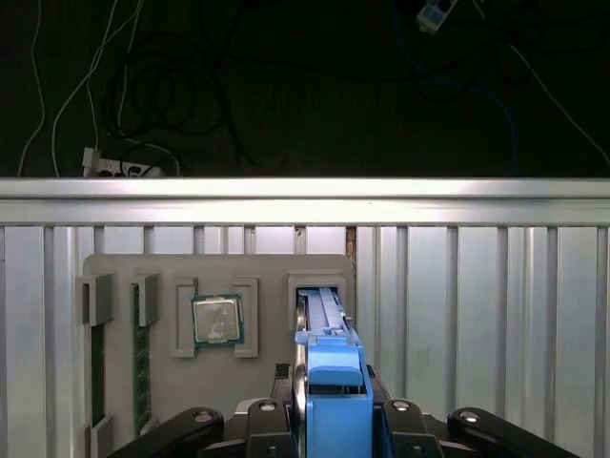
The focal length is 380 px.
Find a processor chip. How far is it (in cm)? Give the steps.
Location: (216, 314)
Opposite edges: (216, 296), (219, 343)
Apparent span = sqrt((219 - 216)**2 + (343 - 296)**2) = 47 px
True span ~ 3.5 cm
Depth = focal length * true span / apparent span = 380 * 3.5 / 47 = 28.3 cm
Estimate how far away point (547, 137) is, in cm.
112.2
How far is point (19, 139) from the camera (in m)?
1.133
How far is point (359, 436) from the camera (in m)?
0.113
